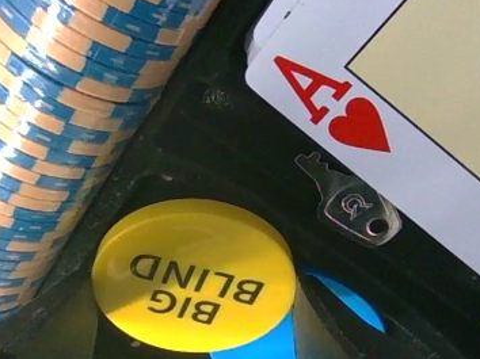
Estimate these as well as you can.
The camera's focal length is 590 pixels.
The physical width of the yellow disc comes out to 4.8 cm.
